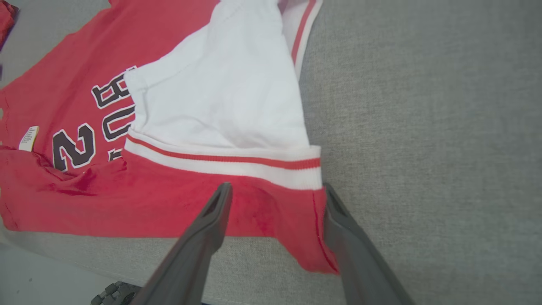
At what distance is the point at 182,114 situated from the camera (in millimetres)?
133

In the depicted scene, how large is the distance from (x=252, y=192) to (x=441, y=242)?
9.8 centimetres

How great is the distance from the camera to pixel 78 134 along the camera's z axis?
18.8cm

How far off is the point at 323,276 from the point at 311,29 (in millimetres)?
144

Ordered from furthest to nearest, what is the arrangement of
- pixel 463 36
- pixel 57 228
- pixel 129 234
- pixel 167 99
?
pixel 57 228 > pixel 129 234 > pixel 167 99 > pixel 463 36

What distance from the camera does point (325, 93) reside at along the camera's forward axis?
11.6 centimetres

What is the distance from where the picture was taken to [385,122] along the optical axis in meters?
0.10

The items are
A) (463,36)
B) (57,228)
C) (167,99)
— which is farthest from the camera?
(57,228)

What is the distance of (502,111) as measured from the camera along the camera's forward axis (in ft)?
0.29

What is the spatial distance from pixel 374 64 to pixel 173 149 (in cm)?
12.9

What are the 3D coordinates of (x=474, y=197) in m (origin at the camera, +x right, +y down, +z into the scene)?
(0.091, 0.013, 0.092)

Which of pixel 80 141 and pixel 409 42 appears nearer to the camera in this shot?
pixel 409 42

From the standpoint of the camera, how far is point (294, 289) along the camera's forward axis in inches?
4.93

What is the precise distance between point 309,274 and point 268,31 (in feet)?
0.45

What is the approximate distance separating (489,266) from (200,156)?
0.16 meters

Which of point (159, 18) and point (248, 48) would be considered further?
point (159, 18)

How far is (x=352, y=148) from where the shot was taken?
0.11m

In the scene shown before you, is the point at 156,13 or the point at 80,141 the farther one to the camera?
the point at 80,141

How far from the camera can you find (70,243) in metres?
0.21

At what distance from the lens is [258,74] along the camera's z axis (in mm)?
106

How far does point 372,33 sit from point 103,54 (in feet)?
0.72

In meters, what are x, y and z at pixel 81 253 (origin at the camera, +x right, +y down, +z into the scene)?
(-0.196, 0.087, 0.207)

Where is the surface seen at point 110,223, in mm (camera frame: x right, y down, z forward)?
(-139, 47, 176)
